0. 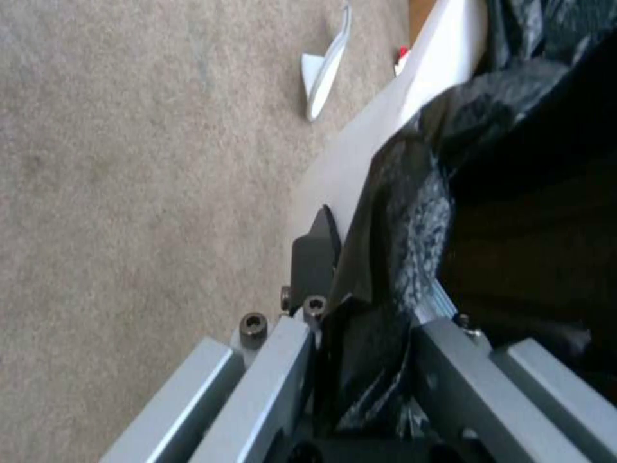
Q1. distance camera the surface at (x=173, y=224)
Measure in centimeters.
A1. 36.9 cm

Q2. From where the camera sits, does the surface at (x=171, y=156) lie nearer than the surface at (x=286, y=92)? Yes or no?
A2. yes

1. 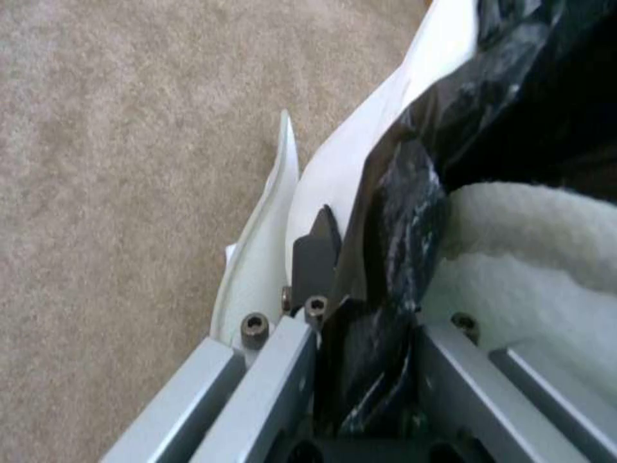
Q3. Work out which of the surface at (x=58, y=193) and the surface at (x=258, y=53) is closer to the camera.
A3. the surface at (x=58, y=193)

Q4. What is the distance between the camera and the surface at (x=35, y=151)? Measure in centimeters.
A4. 32.6 cm

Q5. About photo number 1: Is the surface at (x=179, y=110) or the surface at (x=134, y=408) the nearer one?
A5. the surface at (x=134, y=408)

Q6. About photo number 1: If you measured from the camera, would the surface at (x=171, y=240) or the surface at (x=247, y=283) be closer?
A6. the surface at (x=247, y=283)

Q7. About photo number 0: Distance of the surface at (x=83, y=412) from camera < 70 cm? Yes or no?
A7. yes

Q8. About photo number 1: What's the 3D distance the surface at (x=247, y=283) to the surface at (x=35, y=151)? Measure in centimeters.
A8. 26.1 cm

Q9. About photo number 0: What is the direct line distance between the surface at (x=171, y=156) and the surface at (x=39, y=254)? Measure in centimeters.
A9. 15.3 cm

